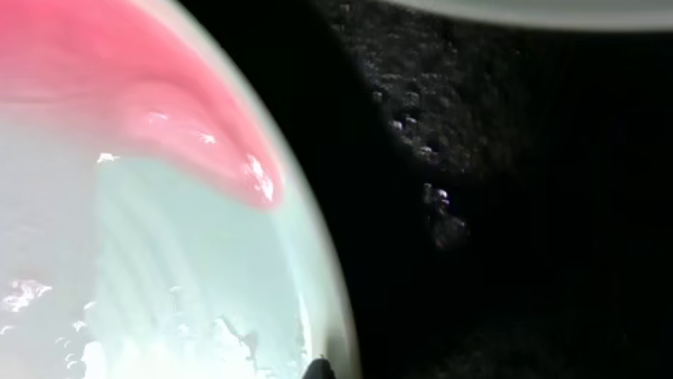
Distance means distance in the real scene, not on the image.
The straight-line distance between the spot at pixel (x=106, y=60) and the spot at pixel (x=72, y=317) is 6.0 cm.
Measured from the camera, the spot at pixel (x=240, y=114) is 9.5 cm away.
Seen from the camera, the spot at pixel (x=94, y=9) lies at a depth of 10.1 cm.
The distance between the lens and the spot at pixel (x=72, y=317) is 11.3 cm.
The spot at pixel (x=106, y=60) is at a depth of 10.2 cm.
